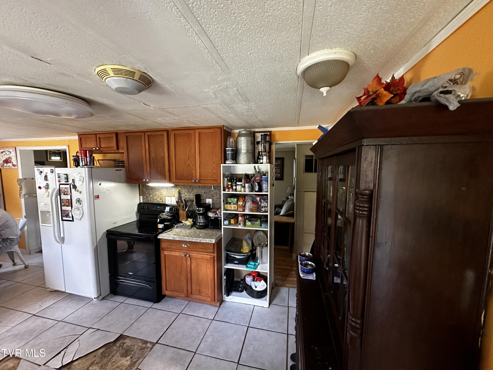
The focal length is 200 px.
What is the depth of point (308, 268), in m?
1.605
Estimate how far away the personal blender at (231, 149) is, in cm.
264.6
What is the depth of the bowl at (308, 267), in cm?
162.9
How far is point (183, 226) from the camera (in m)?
2.917
